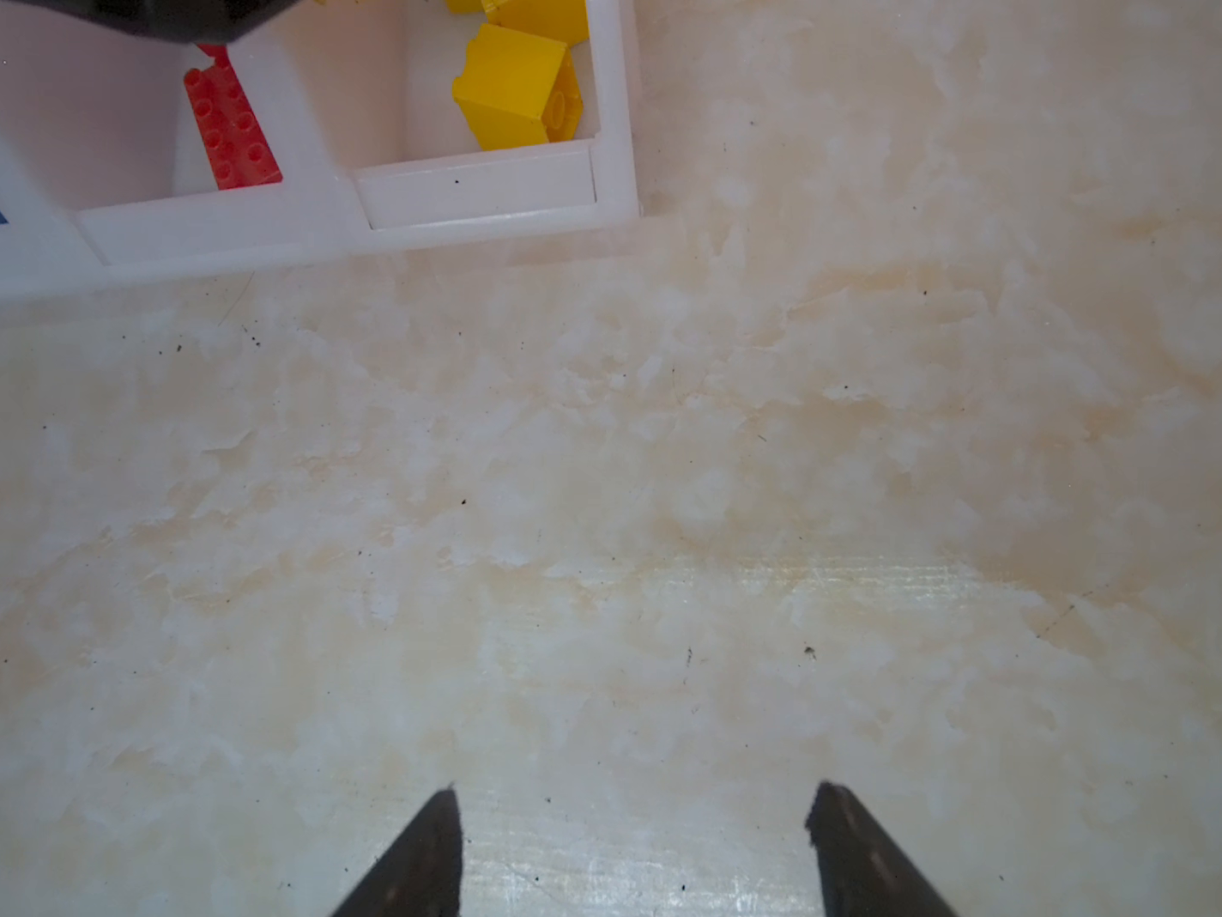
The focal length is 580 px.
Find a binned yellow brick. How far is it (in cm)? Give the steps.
Location: (517, 94)
Edge pixels: (452, 91), (575, 76)
Apparent span = √((575 − 452)² + (91 − 76)²) = 124 px
Physical span ≈ 4.9 cm
Distance = focal length × physical span / apparent span = 580 × 4.9 / 124 = 22.9 cm
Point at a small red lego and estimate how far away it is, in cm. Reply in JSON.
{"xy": [237, 148], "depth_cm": 25.5}
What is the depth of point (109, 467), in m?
0.269
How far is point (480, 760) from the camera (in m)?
0.230
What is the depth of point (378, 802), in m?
0.233
